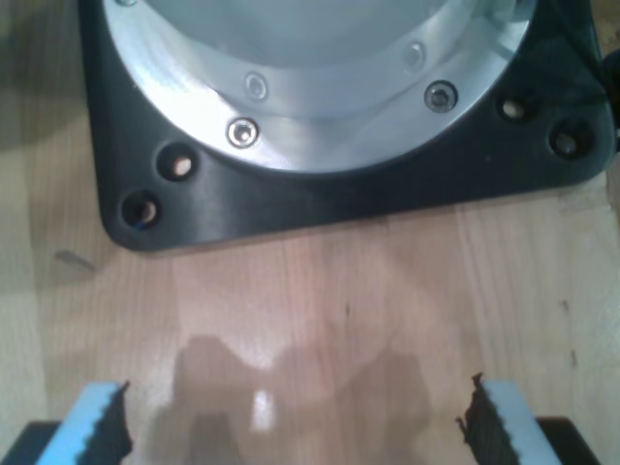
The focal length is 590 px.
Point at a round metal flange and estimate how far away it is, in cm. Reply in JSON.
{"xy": [334, 77], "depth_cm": 10.9}
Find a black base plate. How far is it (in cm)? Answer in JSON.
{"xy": [489, 155], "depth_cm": 16.1}
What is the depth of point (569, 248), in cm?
16.4
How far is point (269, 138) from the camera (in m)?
0.15
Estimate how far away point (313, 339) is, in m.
0.17
